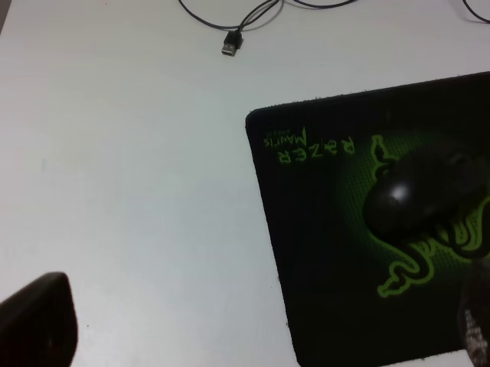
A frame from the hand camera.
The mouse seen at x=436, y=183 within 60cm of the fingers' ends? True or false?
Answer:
true
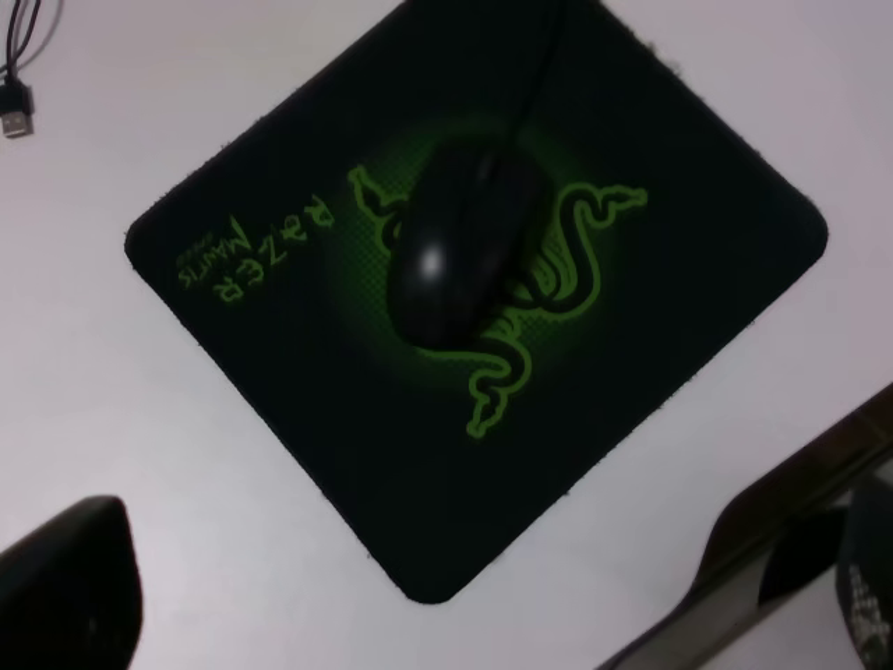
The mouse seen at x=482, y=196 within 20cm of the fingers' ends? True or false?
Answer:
false
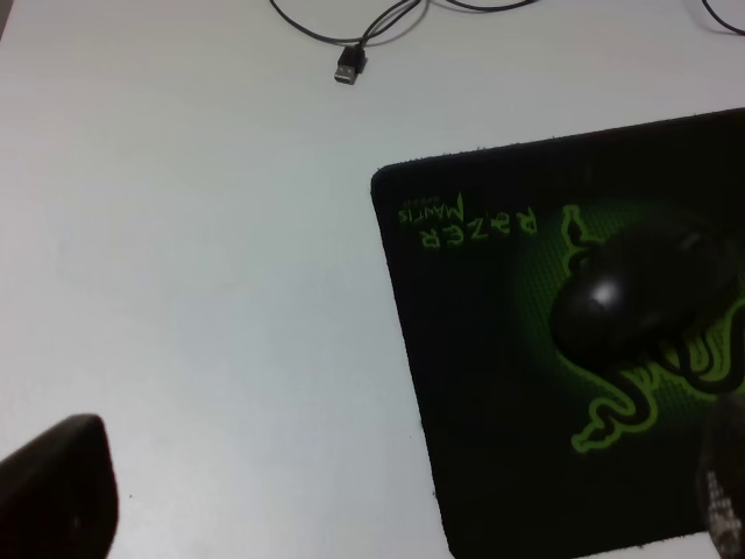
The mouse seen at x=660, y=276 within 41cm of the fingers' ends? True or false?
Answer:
true
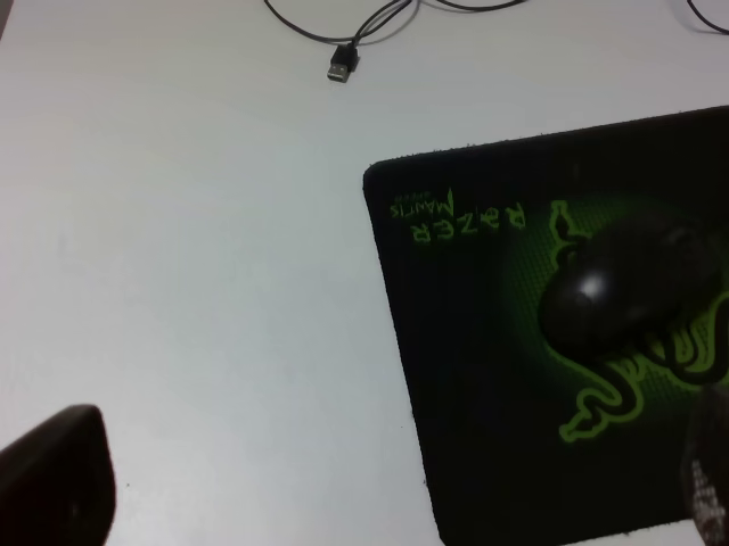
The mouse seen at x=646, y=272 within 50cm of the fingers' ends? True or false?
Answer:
true
